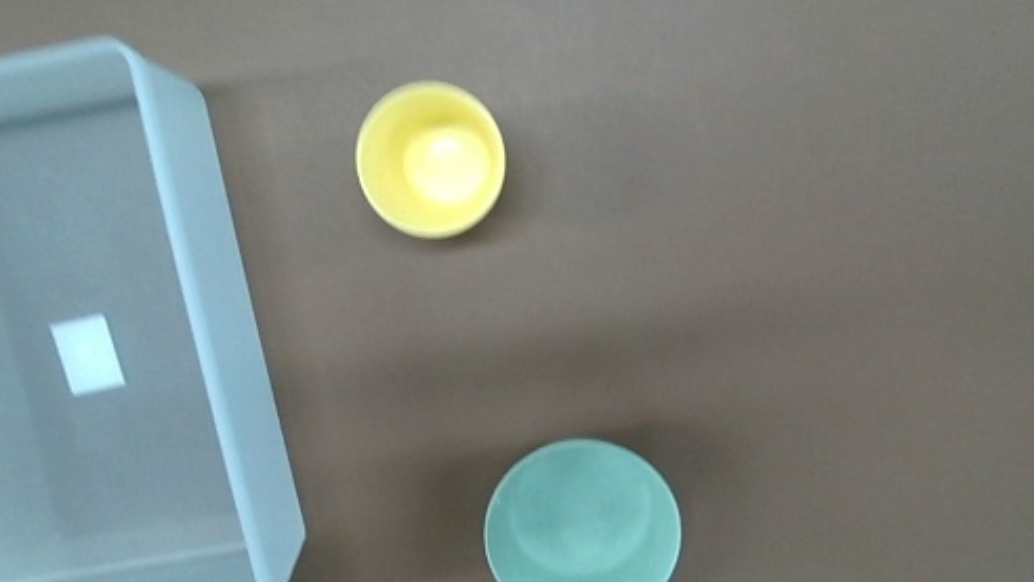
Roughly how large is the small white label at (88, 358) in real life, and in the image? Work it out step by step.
True size ≈ 4.6 cm
Edges: (76, 319), (98, 389)
Size in the image = sqrt((98 - 76)^2 + (389 - 319)^2) = 73 px
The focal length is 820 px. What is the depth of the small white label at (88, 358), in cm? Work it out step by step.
Distance = focal length * true size / size in the image = 820 * 4.6 / 73 = 51.7 cm
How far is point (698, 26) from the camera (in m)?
0.48
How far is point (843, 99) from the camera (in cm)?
48.7
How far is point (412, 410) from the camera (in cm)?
52.5
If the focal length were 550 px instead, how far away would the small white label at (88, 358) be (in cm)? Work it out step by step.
Distance = focal length * true size / size in the image = 550 * 4.6 / 73 = 34.7 cm
